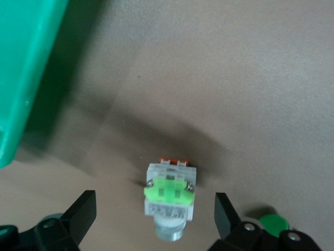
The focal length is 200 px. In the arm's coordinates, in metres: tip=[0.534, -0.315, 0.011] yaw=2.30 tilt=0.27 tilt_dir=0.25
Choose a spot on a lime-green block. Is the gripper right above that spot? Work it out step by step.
Lime-green block: pixel (169, 200)
Where the gripper would land: (156, 204)
Gap right in the picture ~ 0.013 m
Gap up in the picture ~ 0.014 m
Picture right, in the arm's axes = (cos(yaw), sin(yaw)) = (cos(2.30), sin(2.30)) = (-0.666, 0.746)
Picture up, in the arm's axes = (-sin(yaw), cos(yaw)) = (-0.746, -0.666)
Move = gap right * picture right + gap up * picture up = 0.013 * (-0.666, 0.746) + 0.014 * (-0.746, -0.666) = (-0.019, 0.000) m
New position = tip + move = (0.534, -0.315) + (-0.019, 0.000) = (0.515, -0.315) m
Length of the move = sqrt((-0.019)**2 + 0.000**2) = 0.019 m
Lined up (within 0.02 m)? 0.019 < 0.02, so yes
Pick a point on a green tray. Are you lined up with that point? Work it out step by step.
Green tray: pixel (26, 78)
Where the gripper would land: (156, 204)
Gap right in the picture ~ -0.074 m
Gap up in the picture ~ 0.101 m
Picture right, in the arm's axes = (cos(yaw), sin(yaw)) = (cos(2.30), sin(2.30)) = (-0.666, 0.746)
Picture up, in the arm's axes = (-sin(yaw), cos(yaw)) = (-0.746, -0.666)
Move = gap right * picture right + gap up * picture up = -0.074 * (-0.666, 0.746) + 0.101 * (-0.746, -0.666) = (-0.026, -0.122) m
New position = tip + move = (0.534, -0.315) + (-0.026, -0.122) = (0.508, -0.437) m
Length of the move = sqrt((-0.026)**2 + (-0.122)**2) = 0.125 m
Lined up (within 0.02 m)? 0.125 >= 0.02, so no
